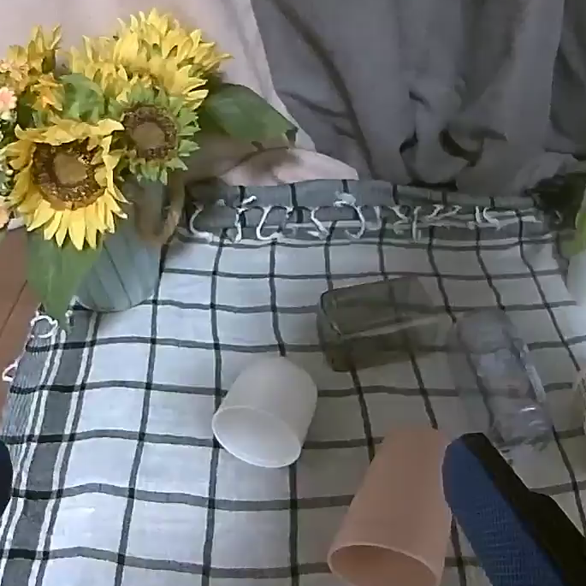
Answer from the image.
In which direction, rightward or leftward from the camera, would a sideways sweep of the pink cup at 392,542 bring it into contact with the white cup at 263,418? leftward
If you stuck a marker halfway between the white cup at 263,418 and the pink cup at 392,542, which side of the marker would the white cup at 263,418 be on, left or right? left
